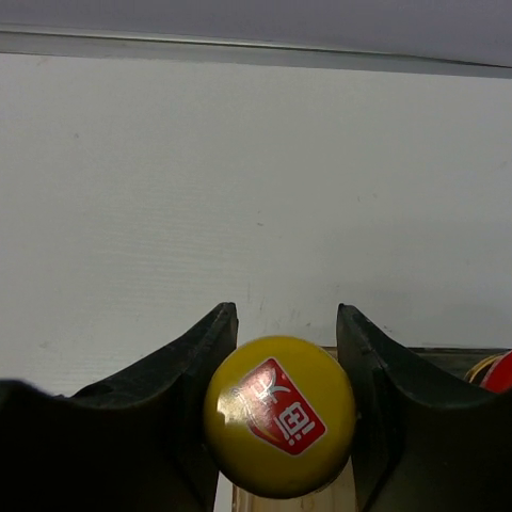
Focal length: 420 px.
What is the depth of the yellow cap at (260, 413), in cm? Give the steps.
Physical size ≈ 3.1 cm
Endpoints: (205, 402), (352, 431)
Apparent size = √((352 − 205)² + (431 − 402)²) = 150 px
Depth = focal length × physical size ÷ apparent size = 420 × 3.1 ÷ 150 = 8.7 cm
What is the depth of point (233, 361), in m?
0.092
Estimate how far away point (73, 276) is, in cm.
30.0
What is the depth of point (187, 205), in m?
0.325
